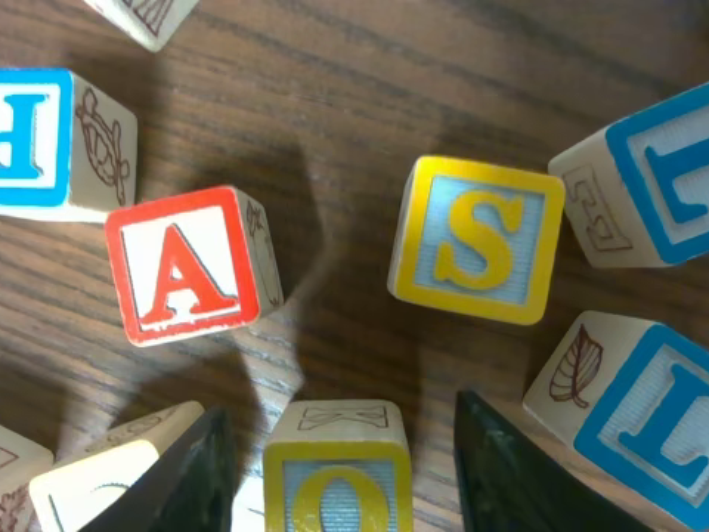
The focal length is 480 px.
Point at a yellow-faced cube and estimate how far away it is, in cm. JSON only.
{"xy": [337, 458], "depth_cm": 9.5}
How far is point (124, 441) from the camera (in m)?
0.10
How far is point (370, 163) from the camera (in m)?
0.13
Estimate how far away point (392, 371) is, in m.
0.13
